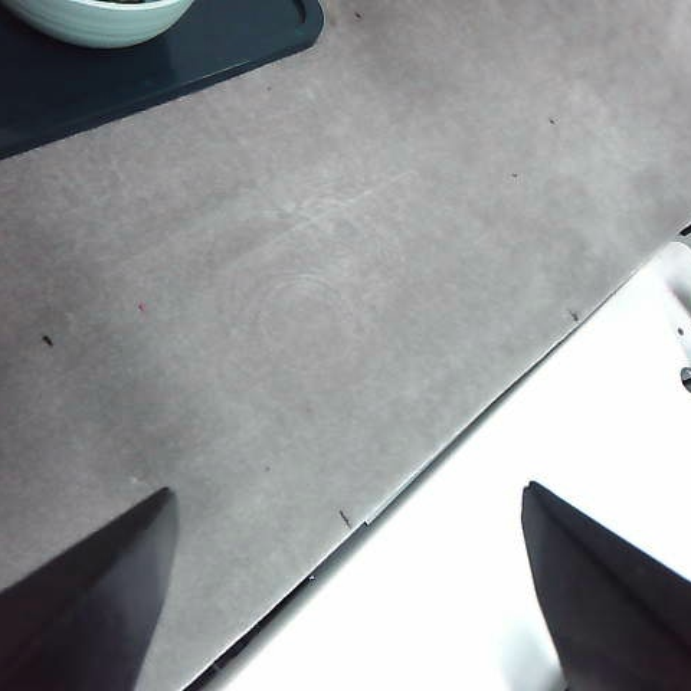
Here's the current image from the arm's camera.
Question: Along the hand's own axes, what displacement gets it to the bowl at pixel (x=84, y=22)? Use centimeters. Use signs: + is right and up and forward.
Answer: -12.6, 10.5, 23.4

